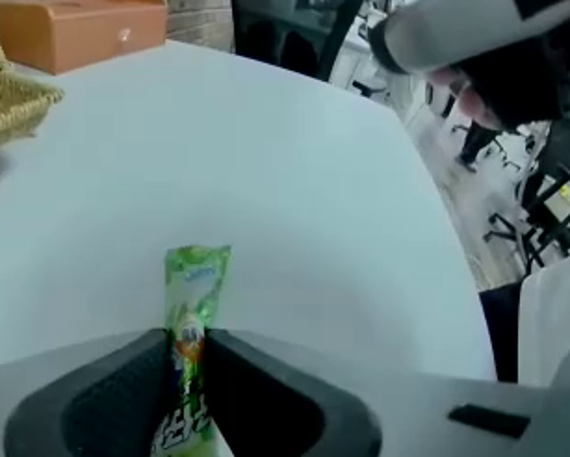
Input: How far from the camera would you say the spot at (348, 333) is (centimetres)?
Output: About 15.4cm.
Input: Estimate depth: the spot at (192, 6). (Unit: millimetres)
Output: About 773mm.
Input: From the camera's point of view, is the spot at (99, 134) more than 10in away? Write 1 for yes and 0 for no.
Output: 0
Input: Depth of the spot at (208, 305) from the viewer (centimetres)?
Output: About 10.9cm.
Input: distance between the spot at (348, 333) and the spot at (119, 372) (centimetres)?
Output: About 11.8cm.
